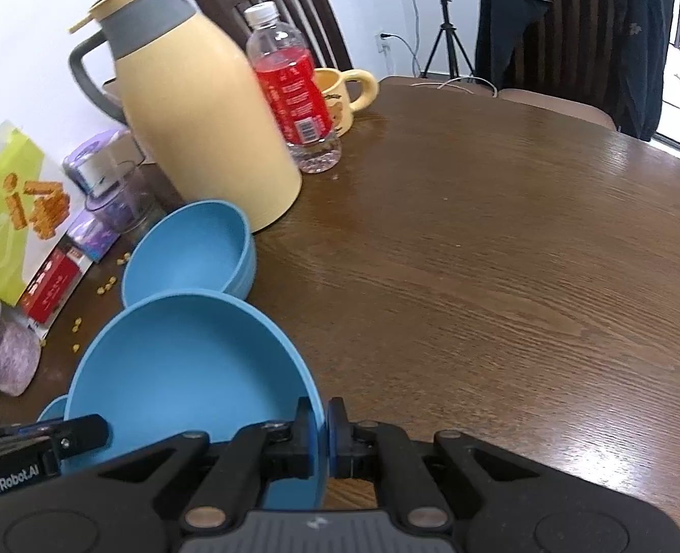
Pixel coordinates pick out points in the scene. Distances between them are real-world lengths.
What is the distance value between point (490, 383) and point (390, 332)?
0.099 m

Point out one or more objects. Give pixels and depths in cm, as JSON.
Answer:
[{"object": "bowl", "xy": [186, 373], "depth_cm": 18.2}, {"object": "yellow mug", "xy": [343, 91], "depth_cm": 46.8}]

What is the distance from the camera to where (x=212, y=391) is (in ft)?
0.602

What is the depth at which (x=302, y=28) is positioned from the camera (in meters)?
0.860

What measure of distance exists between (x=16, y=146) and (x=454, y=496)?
0.584m

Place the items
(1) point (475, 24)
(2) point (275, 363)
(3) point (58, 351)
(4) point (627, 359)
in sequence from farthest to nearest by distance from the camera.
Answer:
(1) point (475, 24), (3) point (58, 351), (4) point (627, 359), (2) point (275, 363)

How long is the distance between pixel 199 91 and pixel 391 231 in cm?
23.6

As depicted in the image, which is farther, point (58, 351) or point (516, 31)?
point (516, 31)

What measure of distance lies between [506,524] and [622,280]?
0.364 metres

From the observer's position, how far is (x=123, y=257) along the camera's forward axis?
48.3 centimetres

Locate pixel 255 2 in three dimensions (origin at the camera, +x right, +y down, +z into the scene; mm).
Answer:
(-186, -661, 710)

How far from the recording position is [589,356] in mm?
275

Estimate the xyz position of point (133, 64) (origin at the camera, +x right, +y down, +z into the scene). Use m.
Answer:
(-0.178, -0.196, 0.263)

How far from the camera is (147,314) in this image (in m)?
0.167

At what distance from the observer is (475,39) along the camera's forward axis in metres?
1.306

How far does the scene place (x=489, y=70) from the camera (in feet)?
3.124

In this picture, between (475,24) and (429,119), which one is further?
(475,24)

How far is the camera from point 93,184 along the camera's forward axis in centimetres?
43.8
